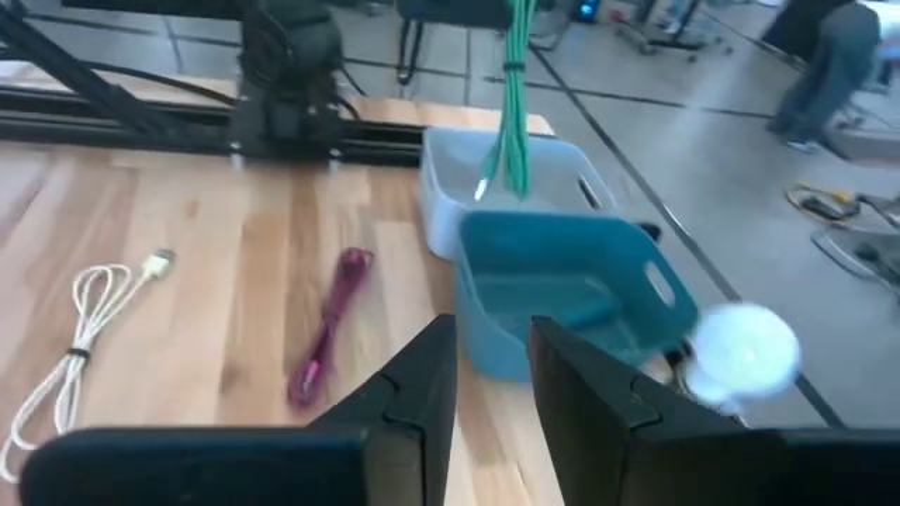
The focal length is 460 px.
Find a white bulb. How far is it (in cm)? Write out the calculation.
Location: (746, 364)
Edges: (731, 304), (748, 397)
Span in pixels = √((748 − 731)² + (397 − 304)²) = 95 px
Real span ≈ 5.9 cm
Distance = focal length × real span / span in pixels = 460 × 5.9 / 95 = 28.6 cm
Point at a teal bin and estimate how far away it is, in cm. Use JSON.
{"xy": [577, 269], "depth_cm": 48.8}
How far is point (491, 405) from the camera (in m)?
0.37
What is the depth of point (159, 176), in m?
0.47
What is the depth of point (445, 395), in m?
0.08
